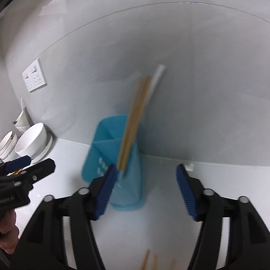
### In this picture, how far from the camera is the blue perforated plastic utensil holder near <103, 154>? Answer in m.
0.245 m

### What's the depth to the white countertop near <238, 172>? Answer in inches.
9.3 in

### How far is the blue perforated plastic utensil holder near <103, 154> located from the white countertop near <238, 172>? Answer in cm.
32.8 cm

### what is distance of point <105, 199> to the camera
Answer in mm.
84 mm

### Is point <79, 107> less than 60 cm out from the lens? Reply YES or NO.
YES

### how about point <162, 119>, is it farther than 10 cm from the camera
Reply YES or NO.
YES

